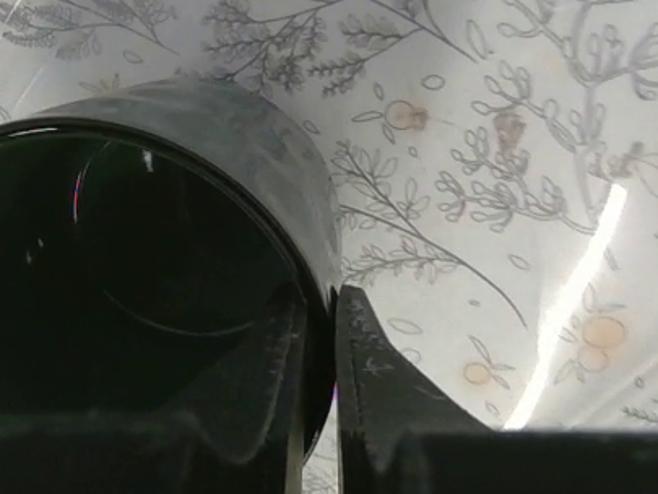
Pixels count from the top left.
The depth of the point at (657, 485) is 3.3 centimetres.
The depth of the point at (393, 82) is 20.6 centimetres.
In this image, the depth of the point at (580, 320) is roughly 22.2 centimetres.
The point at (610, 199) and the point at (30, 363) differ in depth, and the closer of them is the point at (30, 363).
